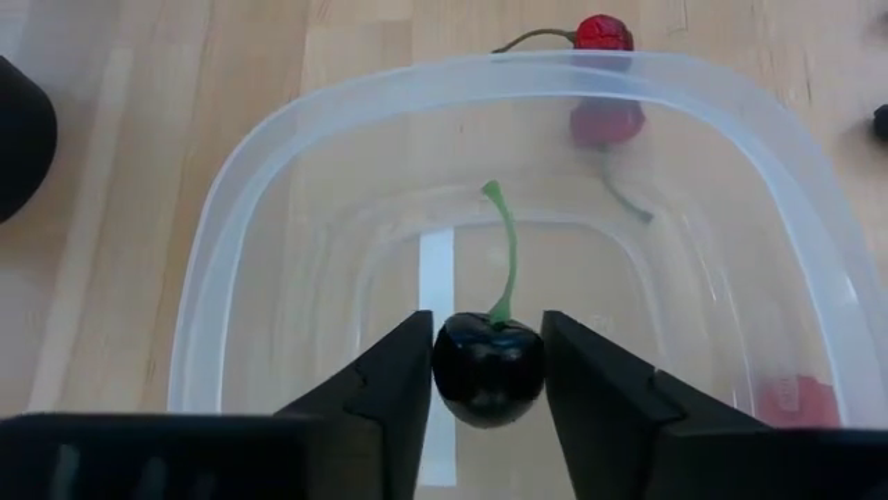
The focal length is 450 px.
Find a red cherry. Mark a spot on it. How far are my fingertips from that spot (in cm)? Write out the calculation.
Where the fingertips would meet: at (489, 333), depth: about 11.0 cm
Red cherry: at (602, 32), depth: about 16.7 cm
Ahead = object depth - fingertip depth = 16.7 - 11.0 = 5.7 cm
Right of the fingertips: about 4.8 cm
Down from the fingertips: about -10.2 cm
Distance = sqrt(ahead^2 + right^2 + down^2) = sqrt(5.7^2 + 4.8^2 + (-10.2)^2) = 12.6 cm
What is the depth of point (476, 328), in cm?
9.4
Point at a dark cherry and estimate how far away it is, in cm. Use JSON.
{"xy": [487, 368], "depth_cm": 8.9}
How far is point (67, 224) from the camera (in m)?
0.176
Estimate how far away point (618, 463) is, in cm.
6.8
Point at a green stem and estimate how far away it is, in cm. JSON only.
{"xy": [512, 257], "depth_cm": 14.9}
